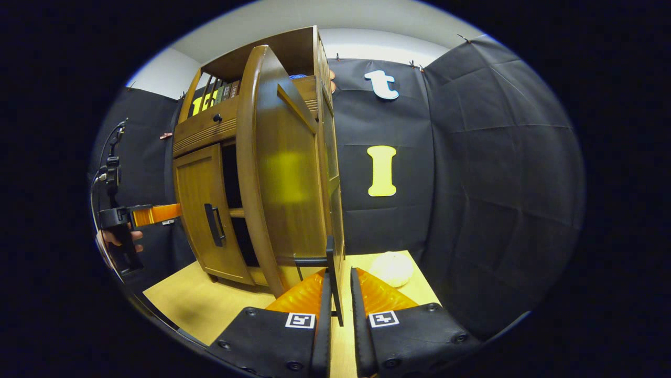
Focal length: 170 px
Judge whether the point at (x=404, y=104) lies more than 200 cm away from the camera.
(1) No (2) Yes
(1) No
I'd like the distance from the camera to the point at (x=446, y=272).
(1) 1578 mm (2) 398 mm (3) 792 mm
(3) 792 mm
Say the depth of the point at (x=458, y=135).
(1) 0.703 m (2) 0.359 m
(1) 0.703 m
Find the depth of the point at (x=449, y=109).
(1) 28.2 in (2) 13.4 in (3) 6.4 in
(1) 28.2 in
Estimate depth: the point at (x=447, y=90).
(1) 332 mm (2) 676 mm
(2) 676 mm
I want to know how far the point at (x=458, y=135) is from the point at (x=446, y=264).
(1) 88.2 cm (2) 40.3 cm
(1) 88.2 cm
